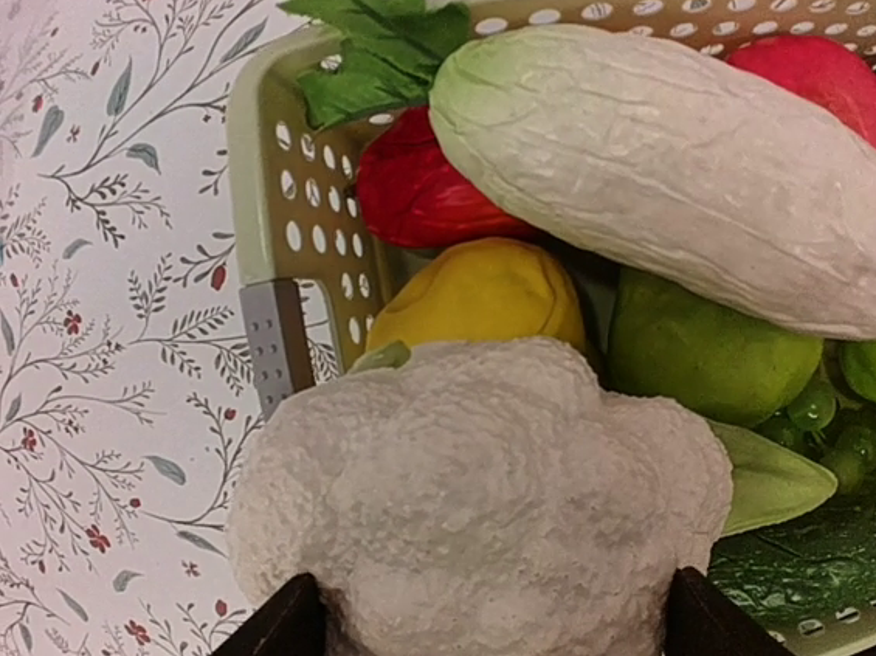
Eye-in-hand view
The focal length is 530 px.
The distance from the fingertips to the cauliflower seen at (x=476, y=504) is 2.8 cm.
